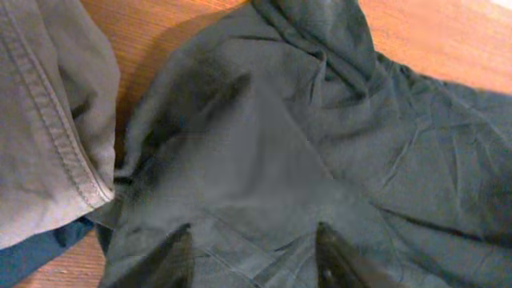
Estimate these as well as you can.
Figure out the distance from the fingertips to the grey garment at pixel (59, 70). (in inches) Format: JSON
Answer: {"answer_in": 6}
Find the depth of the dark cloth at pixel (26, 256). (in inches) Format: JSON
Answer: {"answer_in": 6}
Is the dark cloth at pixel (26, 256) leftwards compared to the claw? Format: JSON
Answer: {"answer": true}
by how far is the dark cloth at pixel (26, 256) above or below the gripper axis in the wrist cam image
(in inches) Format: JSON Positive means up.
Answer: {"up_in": -2}
